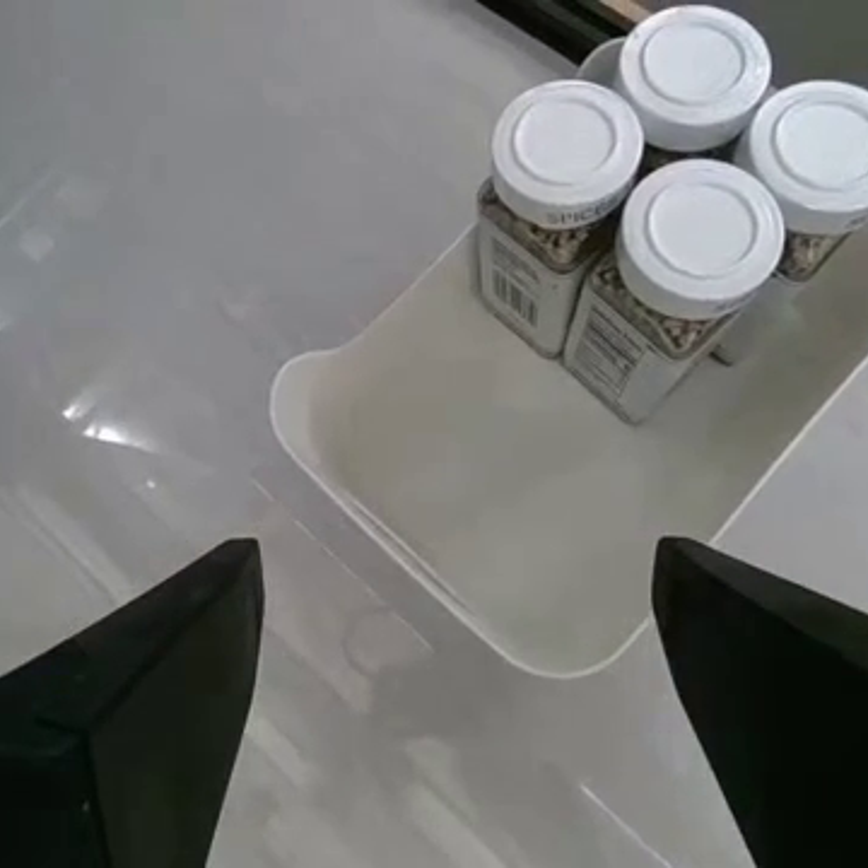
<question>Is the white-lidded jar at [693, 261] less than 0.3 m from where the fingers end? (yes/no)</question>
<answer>yes</answer>
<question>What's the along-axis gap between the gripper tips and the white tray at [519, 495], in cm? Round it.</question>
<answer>Still 20 cm.</answer>
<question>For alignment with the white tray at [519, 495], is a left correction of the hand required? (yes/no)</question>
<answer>no</answer>
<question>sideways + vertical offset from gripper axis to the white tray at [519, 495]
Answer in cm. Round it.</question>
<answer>You'd move 4 cm to the right and 8 cm down.</answer>
